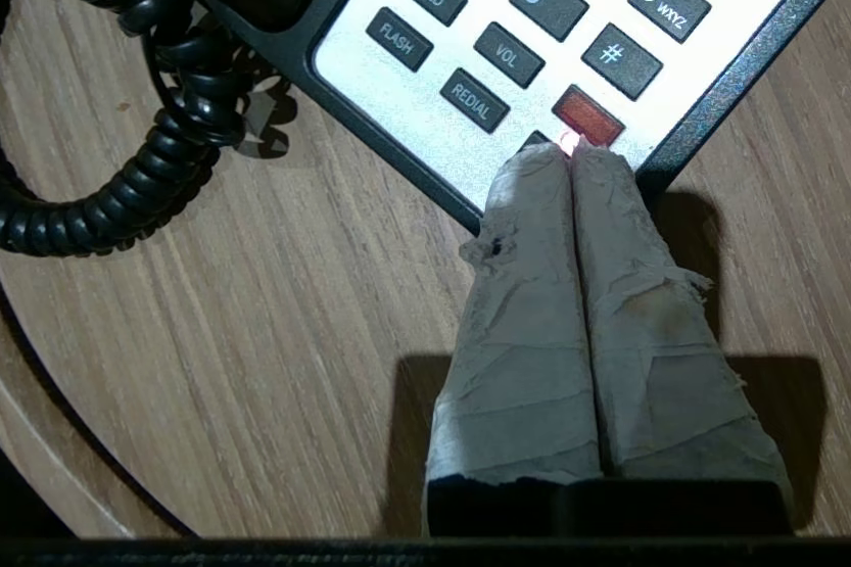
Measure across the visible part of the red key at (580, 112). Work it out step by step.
Actual size ≈ 1.5 cm
Edge pixels: (561, 96), (614, 141)
Apparent size = √((614 - 561)² + (141 - 96)²) = 70 px
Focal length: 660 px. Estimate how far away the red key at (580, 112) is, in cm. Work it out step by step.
Depth = focal length · actual size / apparent size = 660 · 1.5 / 70 = 14.1 cm
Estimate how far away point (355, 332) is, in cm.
18.6
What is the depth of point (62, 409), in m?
0.193
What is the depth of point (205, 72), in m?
0.156
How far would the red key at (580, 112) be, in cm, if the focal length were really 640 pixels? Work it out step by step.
Depth = focal length · actual size / apparent size = 640 · 1.5 / 70 = 13.7 cm
